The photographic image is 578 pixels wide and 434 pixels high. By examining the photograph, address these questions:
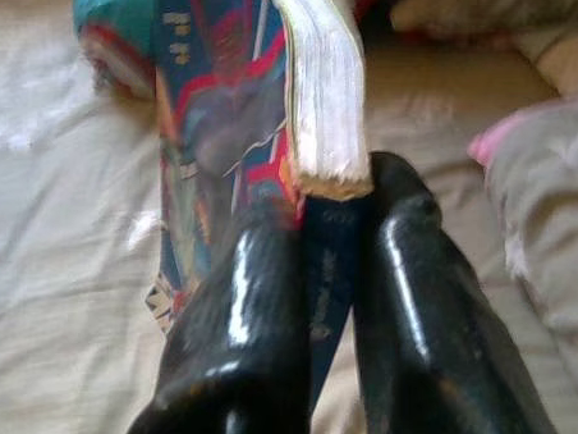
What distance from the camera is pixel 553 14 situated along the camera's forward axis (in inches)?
30.01

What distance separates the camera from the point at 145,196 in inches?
25.87

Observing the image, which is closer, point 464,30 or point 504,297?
point 504,297

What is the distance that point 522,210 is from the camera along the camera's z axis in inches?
19.10

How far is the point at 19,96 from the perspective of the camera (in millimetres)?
860

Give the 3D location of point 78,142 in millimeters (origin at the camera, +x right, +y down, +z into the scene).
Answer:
(-303, -106, 754)

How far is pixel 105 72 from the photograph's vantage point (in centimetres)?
78.5

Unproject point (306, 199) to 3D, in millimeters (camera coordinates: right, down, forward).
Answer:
(2, -3, 75)

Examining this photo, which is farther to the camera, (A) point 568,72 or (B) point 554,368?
(A) point 568,72

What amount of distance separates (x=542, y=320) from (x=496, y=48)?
0.51 metres

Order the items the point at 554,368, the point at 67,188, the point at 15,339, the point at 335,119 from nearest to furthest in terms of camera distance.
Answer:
the point at 335,119 → the point at 554,368 → the point at 15,339 → the point at 67,188

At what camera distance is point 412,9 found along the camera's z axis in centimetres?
73.3

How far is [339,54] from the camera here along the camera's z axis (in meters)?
0.09

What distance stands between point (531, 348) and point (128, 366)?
37.4cm

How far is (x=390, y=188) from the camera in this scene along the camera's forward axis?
0.08m

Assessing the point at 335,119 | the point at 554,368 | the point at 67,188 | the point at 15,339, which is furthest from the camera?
the point at 67,188

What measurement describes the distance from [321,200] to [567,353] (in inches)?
16.71

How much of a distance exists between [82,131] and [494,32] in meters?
0.64

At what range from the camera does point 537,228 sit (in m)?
0.46

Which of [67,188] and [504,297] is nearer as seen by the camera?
[504,297]

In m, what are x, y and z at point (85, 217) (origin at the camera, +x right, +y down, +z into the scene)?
(-0.252, 0.001, 0.641)

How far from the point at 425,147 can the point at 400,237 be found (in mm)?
610

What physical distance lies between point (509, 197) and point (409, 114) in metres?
0.23
